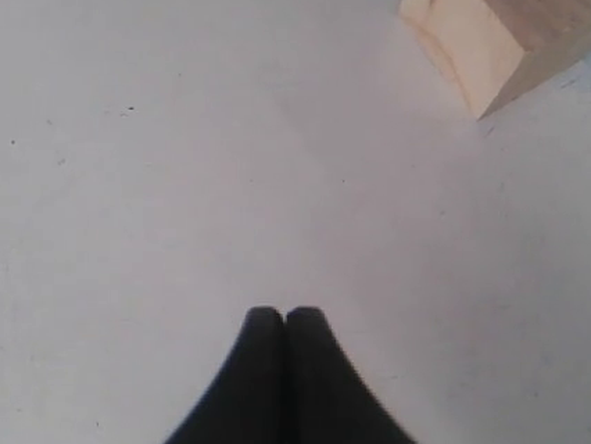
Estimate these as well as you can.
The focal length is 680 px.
Operator: Is the spot at pixel column 292, row 74 at less than 0.2 metres from the camera?
A) No
B) Yes
Robot: A
Operator: How much distance separates the camera from the spot at pixel column 192, row 262?
A) 0.176 metres
B) 0.275 metres
C) 0.430 metres
Robot: B
Operator: camera to the spot at pixel column 344, row 156 distance pls
A) 0.149 metres
B) 0.287 metres
C) 0.553 metres
Robot: B
